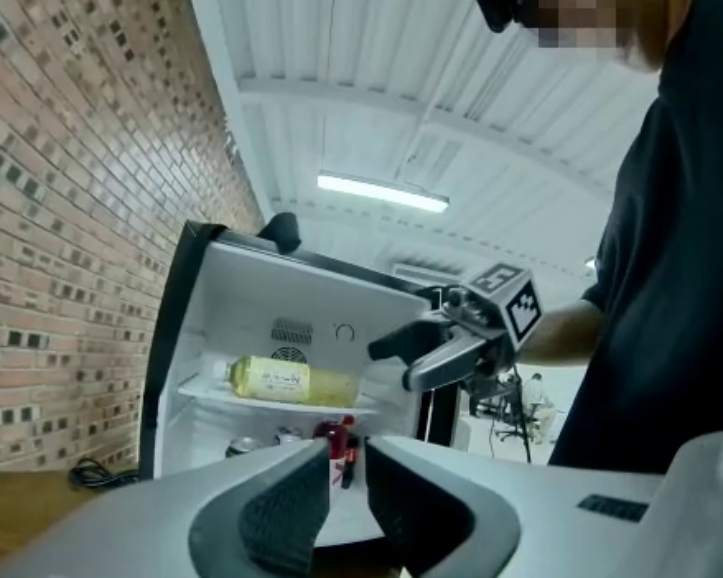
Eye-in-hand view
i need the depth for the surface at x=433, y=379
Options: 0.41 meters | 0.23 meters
0.23 meters
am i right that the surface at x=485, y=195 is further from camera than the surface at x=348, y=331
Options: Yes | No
Yes
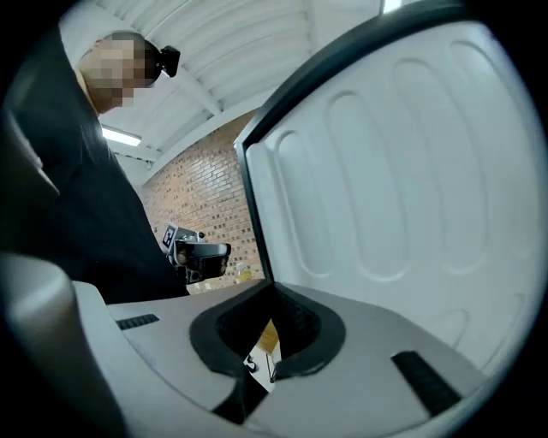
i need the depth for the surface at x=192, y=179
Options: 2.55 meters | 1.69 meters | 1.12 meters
1.69 meters
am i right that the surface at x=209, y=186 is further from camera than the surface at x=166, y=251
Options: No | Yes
Yes
